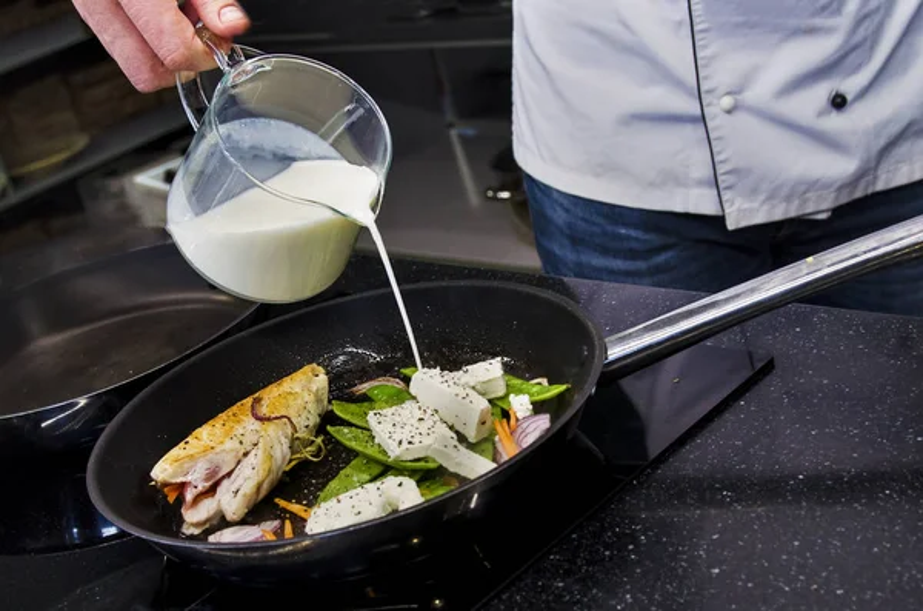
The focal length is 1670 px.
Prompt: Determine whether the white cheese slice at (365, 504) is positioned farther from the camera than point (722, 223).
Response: no

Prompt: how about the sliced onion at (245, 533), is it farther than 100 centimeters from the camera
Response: no

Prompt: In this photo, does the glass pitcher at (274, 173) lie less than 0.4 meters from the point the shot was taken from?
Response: no

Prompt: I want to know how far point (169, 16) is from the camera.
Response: approximately 85.8 centimeters

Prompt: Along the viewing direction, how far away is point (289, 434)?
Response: approximately 87.7 centimeters

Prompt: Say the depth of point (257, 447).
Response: approximately 85.7 centimeters

